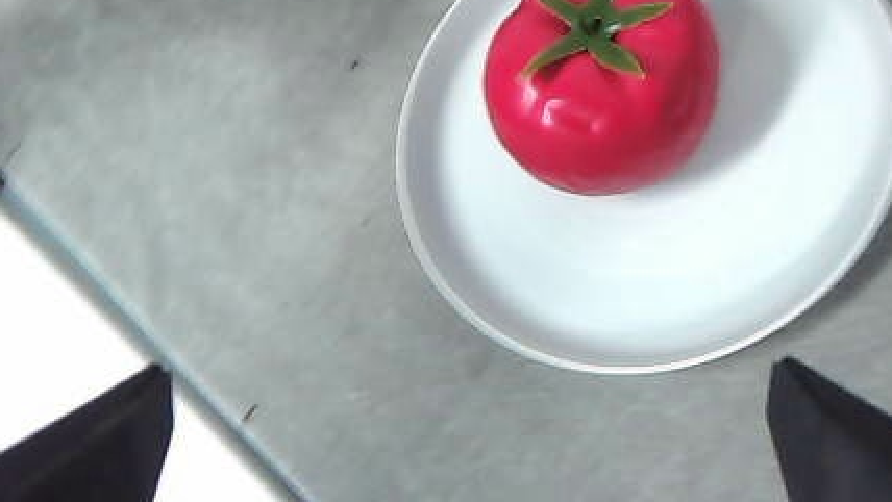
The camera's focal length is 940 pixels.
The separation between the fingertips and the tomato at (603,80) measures 18.3 centimetres.
